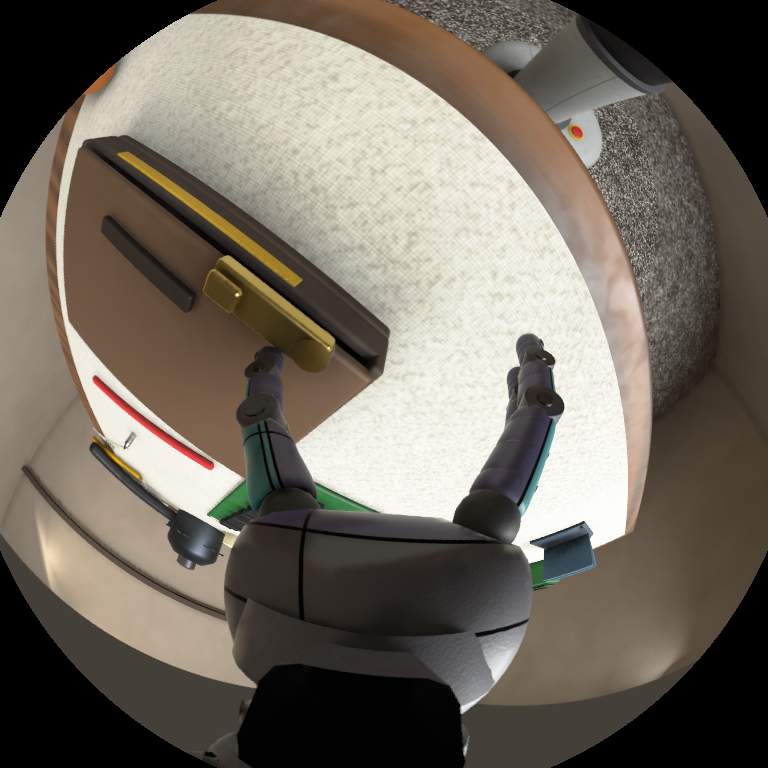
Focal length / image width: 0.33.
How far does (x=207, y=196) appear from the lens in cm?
9.1

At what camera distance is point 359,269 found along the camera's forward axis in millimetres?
132

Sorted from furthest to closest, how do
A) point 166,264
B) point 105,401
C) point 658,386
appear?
point 658,386 → point 105,401 → point 166,264

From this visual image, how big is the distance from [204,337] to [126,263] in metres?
0.08

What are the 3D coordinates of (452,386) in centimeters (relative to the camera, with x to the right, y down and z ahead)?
(5.0, 0.2, 17.8)

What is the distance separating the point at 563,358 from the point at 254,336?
19.6 centimetres

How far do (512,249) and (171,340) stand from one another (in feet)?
0.68

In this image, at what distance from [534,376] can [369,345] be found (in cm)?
8.3

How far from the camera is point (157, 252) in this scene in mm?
80

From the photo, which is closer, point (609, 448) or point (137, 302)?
point (137, 302)

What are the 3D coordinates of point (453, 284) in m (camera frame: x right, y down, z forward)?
(0.039, -0.056, 0.131)

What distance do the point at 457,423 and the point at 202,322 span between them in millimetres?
195

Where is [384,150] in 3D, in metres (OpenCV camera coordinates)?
(0.000, -0.116, 0.087)

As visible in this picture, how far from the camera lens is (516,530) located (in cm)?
3.3

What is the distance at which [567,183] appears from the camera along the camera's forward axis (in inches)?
3.20

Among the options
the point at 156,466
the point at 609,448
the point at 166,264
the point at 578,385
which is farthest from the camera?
the point at 156,466

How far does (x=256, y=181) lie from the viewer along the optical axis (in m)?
0.10

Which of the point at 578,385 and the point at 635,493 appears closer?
the point at 578,385

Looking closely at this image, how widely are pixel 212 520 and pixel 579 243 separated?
46.89 inches

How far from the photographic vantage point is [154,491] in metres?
0.78

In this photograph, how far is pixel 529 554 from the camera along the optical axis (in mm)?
548

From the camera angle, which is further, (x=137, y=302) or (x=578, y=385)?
(x=578, y=385)

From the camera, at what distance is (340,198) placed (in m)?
0.11
